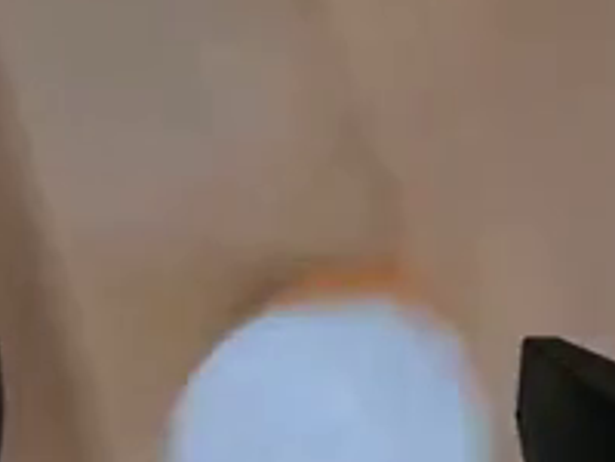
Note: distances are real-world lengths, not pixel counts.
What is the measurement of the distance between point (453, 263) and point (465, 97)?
0.033m

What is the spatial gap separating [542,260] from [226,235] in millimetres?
63

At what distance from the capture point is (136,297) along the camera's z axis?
211 mm

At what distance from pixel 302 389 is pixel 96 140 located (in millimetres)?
89

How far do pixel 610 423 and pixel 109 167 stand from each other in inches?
5.47

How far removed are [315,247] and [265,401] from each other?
0.222 feet

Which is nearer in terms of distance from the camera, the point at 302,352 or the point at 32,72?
the point at 302,352

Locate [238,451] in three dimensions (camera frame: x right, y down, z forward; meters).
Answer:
(-0.010, 0.031, 0.143)

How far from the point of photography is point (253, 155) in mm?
205

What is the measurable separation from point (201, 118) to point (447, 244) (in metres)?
0.056

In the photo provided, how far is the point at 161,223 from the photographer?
20.8 cm

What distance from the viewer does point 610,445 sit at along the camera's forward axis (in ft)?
0.299

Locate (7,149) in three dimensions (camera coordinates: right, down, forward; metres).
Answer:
(-0.065, -0.018, 0.210)

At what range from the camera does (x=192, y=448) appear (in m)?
0.144

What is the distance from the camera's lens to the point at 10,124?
20.9cm

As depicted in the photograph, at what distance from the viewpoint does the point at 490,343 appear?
20.6cm

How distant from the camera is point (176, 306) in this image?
0.689 feet

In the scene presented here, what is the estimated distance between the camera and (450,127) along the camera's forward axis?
202 millimetres

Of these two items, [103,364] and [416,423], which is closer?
[416,423]

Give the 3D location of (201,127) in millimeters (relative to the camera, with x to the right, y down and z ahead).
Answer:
(-23, -21, 206)
